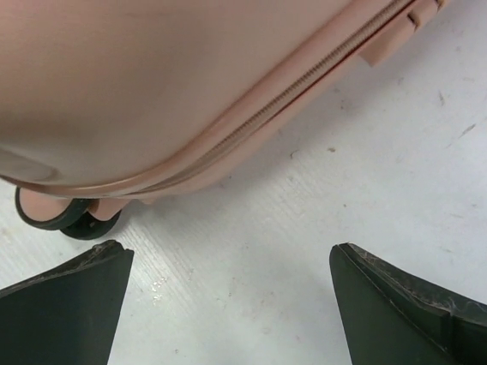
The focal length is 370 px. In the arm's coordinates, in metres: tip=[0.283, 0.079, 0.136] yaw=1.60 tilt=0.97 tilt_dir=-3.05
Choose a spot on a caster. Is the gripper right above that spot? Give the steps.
Caster: at (68, 215)
Going straight down, the gripper lands at: (245, 246)
Gap right in the picture ≈ -0.112 m
Gap up in the picture ≈ 0.020 m
Picture right, in the arm's axes = (cos(yaw), sin(yaw)) = (cos(1.60), sin(1.60)) = (-0.029, 1.000)
Picture up, in the arm's axes = (-sin(yaw), cos(yaw)) = (-1.000, -0.029)
Move = gap right × picture right + gap up × picture up = -0.112 × (-0.029, 1.000) + 0.020 × (-1.000, -0.029) = (-0.017, -0.113) m
New position = tip + move = (0.283, 0.079) + (-0.017, -0.113) = (0.266, -0.034) m
Length of the move = √((-0.017)² + (-0.113)²) = 0.114 m
Lined up (within 0.02 m)? 0.114 ≥ 0.02, so no
